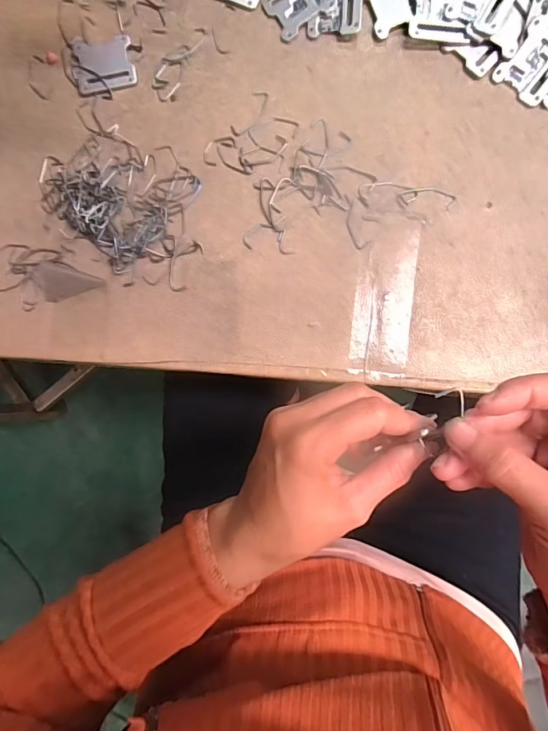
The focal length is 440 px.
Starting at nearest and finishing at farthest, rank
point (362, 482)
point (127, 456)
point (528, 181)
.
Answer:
point (362, 482)
point (528, 181)
point (127, 456)

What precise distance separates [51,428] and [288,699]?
43.51 inches

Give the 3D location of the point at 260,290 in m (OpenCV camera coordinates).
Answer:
(-0.011, -0.061, 0.354)

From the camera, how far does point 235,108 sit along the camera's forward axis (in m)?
0.36

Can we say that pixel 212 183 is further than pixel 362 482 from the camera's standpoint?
Yes

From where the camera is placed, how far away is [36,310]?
364 millimetres

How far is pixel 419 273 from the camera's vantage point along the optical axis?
1.138 feet

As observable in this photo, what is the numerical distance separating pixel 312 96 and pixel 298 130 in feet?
0.10

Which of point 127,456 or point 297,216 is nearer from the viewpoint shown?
point 297,216

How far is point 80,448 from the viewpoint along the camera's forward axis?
3.780 ft

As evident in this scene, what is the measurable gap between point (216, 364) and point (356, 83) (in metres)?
0.26

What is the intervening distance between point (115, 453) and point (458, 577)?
99.9cm

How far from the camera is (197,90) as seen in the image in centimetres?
36.5

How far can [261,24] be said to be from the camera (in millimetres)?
361

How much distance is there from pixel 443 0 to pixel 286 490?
39.8 cm

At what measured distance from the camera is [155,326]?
0.36 m

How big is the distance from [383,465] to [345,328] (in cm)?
14.2

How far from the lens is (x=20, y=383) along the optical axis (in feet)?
3.50

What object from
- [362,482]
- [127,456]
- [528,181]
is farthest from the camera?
[127,456]

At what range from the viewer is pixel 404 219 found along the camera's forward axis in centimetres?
35.0

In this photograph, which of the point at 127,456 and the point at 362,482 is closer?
the point at 362,482

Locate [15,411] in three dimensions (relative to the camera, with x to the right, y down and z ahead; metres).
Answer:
(-0.586, 0.103, 0.988)

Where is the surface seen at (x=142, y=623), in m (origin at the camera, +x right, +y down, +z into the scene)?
(-0.073, 0.142, 0.247)
